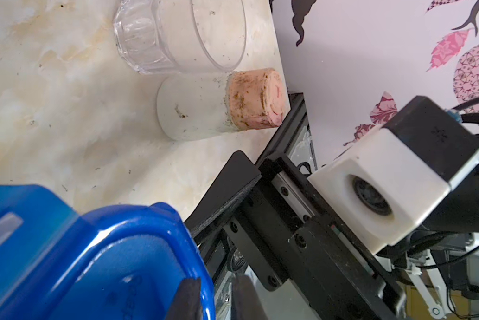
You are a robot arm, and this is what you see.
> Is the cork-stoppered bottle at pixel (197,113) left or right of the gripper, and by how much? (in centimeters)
1.3 cm to the left
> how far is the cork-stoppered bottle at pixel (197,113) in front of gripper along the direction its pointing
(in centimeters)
19.1 cm
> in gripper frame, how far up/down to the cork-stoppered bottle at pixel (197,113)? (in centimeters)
3.5 cm down
